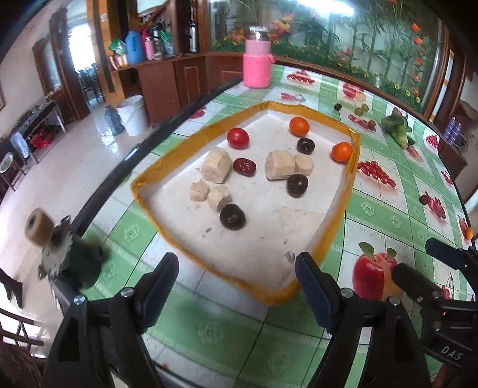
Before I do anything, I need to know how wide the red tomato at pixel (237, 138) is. 1.2 inches.
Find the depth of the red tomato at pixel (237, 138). 9.6 inches.
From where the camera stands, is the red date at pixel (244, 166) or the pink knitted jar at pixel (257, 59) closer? The red date.
